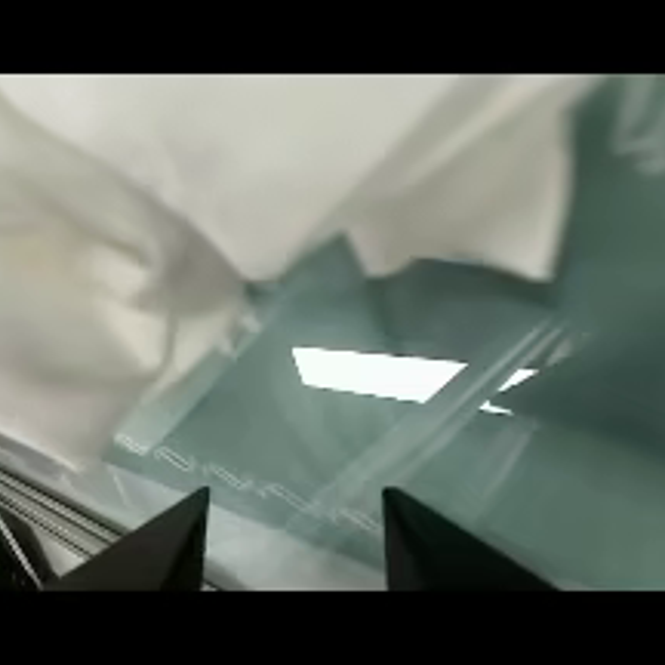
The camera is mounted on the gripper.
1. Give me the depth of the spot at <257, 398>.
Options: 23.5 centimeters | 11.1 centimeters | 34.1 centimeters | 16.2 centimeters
23.5 centimeters
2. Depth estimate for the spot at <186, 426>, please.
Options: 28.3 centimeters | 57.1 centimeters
28.3 centimeters
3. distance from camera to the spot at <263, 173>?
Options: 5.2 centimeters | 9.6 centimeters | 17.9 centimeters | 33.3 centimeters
17.9 centimeters
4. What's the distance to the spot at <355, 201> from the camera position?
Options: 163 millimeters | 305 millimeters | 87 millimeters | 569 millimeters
163 millimeters
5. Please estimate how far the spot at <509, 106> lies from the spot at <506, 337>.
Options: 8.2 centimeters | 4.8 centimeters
4.8 centimeters
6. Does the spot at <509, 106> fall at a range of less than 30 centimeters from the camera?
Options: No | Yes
Yes
